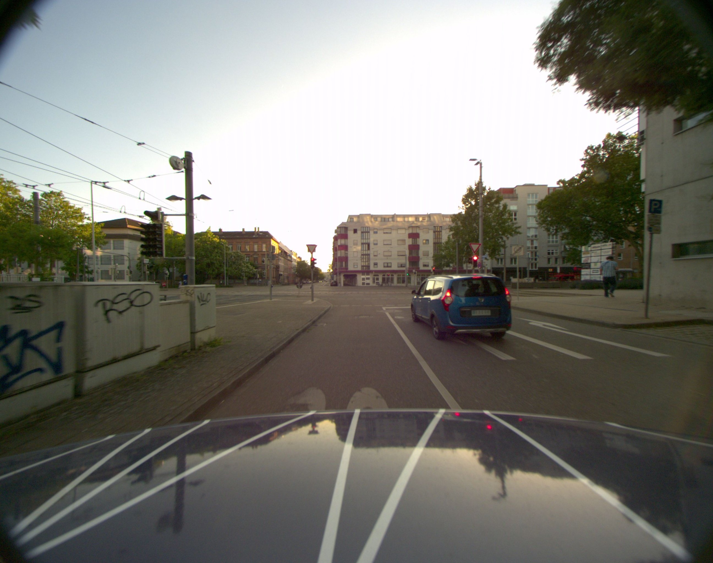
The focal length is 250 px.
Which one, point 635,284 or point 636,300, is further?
point 635,284

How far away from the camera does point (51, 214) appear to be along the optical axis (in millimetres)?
37286

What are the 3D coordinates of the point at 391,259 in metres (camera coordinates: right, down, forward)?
(8.11, -6.14, 61.29)

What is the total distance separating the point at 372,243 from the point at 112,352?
194 ft

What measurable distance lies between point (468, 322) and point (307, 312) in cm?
844

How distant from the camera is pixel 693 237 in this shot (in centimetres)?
818

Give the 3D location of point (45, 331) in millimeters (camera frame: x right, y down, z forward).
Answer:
(-3386, 513, 2711)

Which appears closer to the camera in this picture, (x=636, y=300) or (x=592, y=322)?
(x=592, y=322)

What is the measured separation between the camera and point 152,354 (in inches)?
161

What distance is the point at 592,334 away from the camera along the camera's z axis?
712 cm

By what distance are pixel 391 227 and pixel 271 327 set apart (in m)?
55.5

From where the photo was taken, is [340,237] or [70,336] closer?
[70,336]

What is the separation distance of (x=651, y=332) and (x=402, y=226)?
56.3 m

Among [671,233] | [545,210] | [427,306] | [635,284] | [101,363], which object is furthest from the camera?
[545,210]

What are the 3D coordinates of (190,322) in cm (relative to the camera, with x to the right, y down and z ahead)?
(-343, 78, 515)

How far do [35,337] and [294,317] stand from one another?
332 inches

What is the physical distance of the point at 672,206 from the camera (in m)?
8.67

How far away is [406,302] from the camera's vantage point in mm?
18373

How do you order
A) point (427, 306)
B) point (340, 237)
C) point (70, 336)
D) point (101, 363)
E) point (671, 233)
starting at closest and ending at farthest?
1. point (70, 336)
2. point (101, 363)
3. point (427, 306)
4. point (671, 233)
5. point (340, 237)

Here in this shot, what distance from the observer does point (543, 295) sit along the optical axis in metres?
16.7

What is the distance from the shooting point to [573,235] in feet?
143

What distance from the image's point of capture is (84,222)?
40.0 m

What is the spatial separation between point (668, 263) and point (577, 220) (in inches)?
1395
